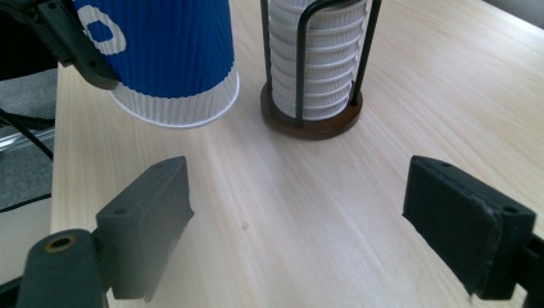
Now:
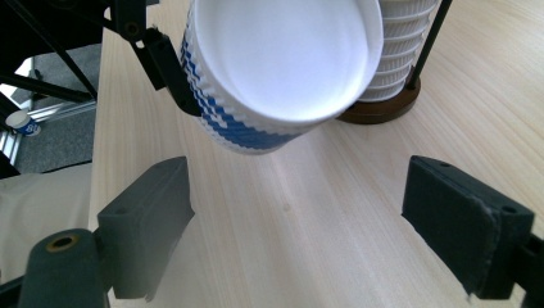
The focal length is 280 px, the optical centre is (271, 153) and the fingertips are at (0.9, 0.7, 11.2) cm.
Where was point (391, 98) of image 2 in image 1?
[337, 115]
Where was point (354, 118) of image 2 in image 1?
[305, 136]
